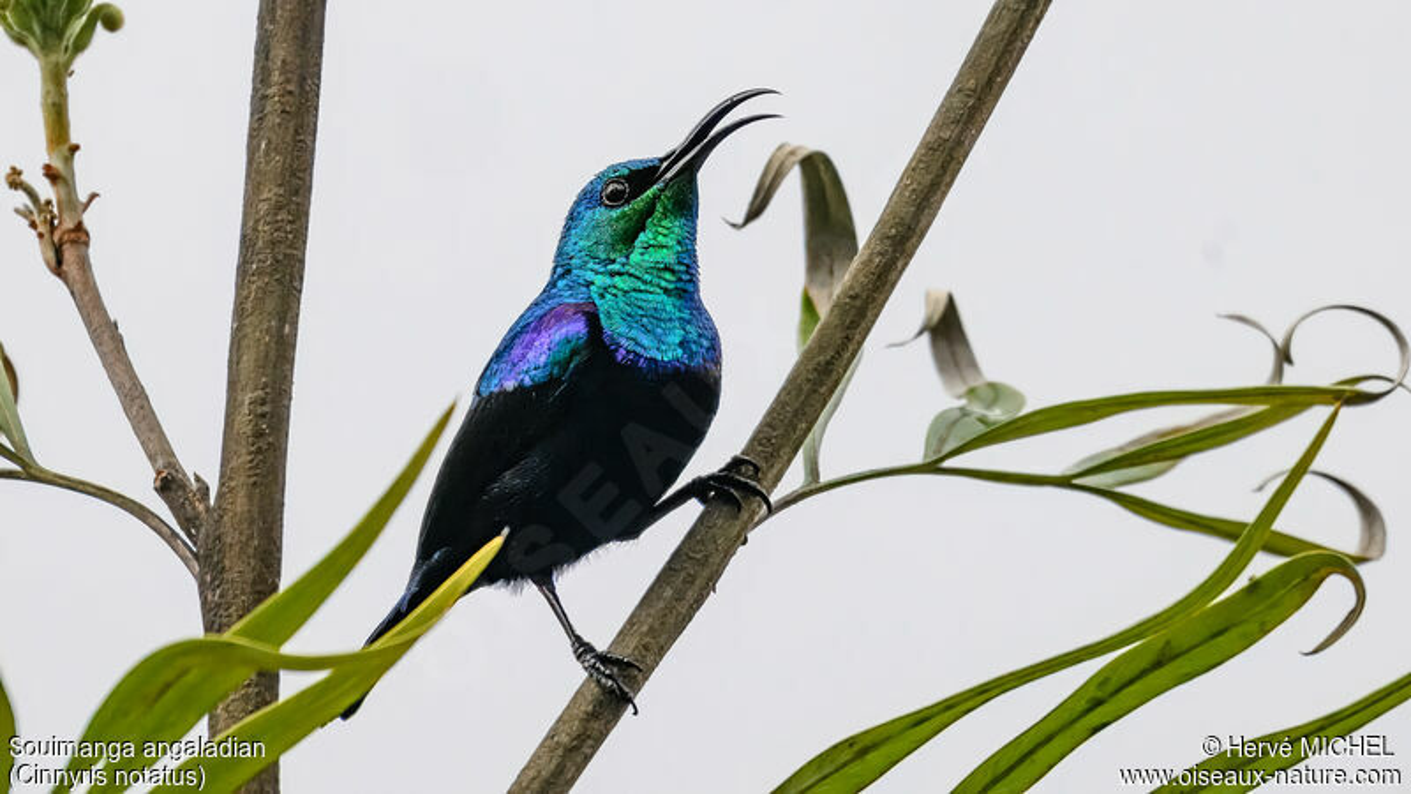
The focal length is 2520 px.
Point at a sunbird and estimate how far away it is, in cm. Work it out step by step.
Pixel: (591, 396)
Edge pixels: (348, 713), (739, 94)
Apparent span = √((739 − 348)² + (713 − 94)²) = 732 px
True span ≈ 13.9 cm
Distance from the camera = focal length × true span ÷ apparent span = 2520 × 13.9 ÷ 732 = 47.9 cm
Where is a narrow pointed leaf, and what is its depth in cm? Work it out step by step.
Pixel: (1156, 399)
Edge pixels: (944, 456), (1378, 392)
Apparent span = √((1378 − 944)² + (456 − 392)²) = 439 px
True span ≈ 7.4 cm
Distance from the camera = focal length × true span ÷ apparent span = 2520 × 7.4 ÷ 439 = 42.5 cm
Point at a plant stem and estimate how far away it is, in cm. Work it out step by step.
Pixel: (96, 311)
Edge pixels: (39, 60), (191, 537)
Apparent span = √((191 − 39)² + (537 − 60)²) = 501 px
True span ≈ 8.4 cm
Distance from the camera = focal length × true span ÷ apparent span = 2520 × 8.4 ÷ 501 = 42.3 cm
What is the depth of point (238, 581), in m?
0.40
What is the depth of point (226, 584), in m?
0.40
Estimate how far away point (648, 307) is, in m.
0.48
